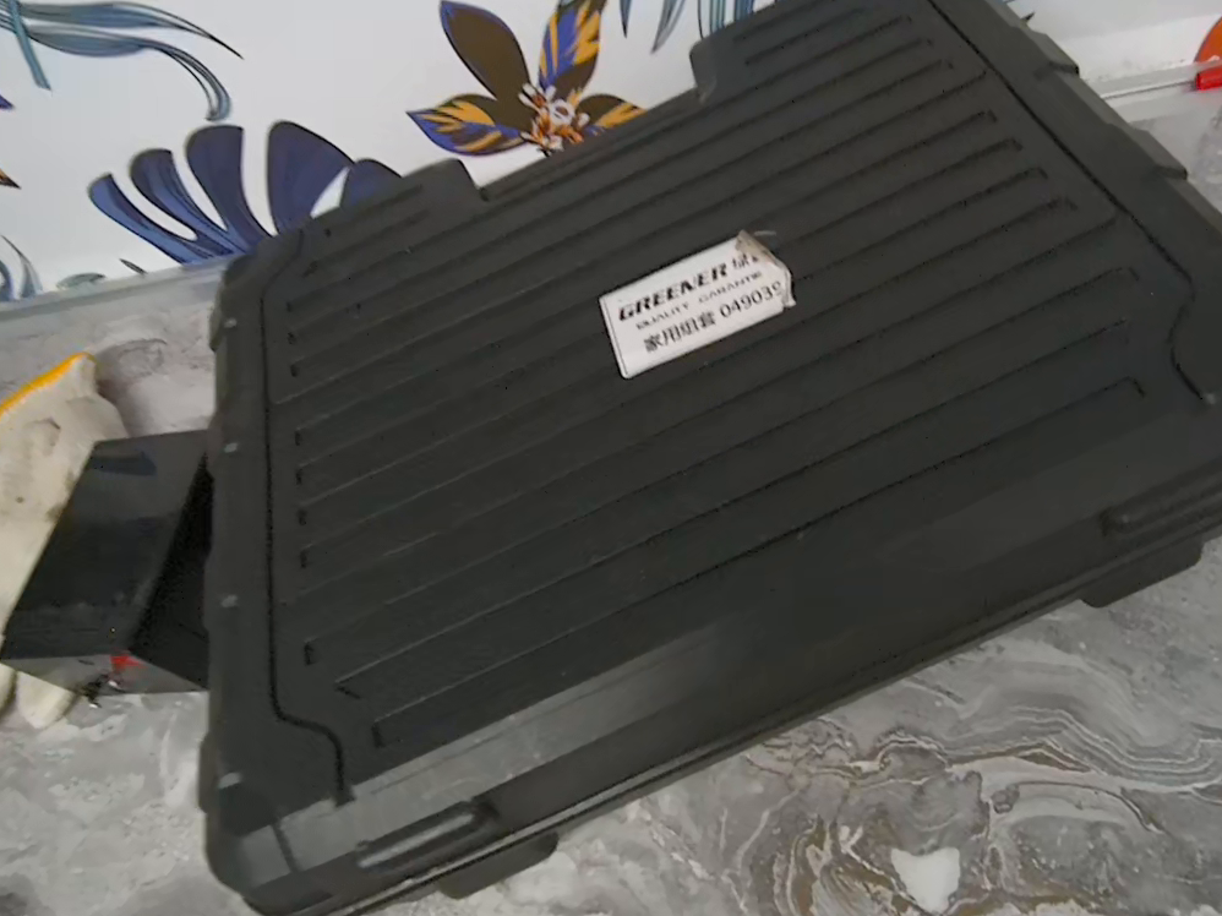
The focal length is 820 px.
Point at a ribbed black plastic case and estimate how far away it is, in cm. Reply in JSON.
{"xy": [736, 548], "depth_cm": 24.2}
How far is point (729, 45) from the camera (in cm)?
35.9
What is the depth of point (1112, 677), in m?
0.275
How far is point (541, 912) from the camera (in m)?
0.281
